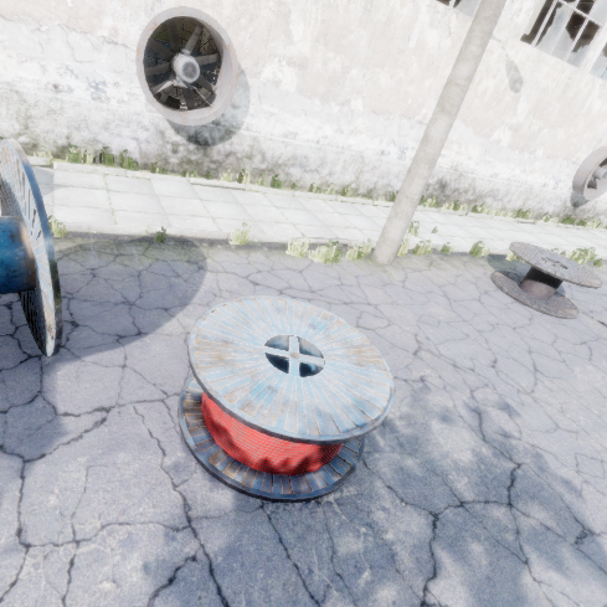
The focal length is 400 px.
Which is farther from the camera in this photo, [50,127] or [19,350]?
[50,127]

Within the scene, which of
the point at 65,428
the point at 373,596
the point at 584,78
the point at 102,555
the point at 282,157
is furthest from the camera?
the point at 584,78

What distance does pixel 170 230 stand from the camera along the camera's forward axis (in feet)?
23.7

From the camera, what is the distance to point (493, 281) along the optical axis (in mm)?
10020

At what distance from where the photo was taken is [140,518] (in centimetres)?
307

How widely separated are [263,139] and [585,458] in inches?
385

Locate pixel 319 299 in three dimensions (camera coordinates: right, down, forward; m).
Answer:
(0.26, -0.06, 6.87)

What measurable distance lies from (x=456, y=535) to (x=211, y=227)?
6632 mm

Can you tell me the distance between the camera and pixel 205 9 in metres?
8.66

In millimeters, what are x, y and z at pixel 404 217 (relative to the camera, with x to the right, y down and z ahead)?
(2090, -1797, 8524)

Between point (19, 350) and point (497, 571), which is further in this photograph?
point (19, 350)

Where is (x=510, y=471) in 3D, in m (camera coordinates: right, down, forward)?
(2.41, 1.96, 4.74)

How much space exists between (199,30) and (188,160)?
113 inches

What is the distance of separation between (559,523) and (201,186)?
9.44 m

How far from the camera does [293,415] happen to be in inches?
130

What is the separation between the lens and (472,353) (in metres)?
6.81

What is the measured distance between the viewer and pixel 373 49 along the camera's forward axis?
427 inches

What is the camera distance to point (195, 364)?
343 cm

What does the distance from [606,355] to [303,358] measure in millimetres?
7396

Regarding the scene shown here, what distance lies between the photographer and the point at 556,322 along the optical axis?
9008mm

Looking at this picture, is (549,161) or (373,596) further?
(549,161)

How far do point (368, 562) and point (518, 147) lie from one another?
645 inches

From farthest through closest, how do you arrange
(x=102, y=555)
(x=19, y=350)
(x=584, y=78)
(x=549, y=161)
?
(x=549, y=161) > (x=584, y=78) > (x=19, y=350) > (x=102, y=555)
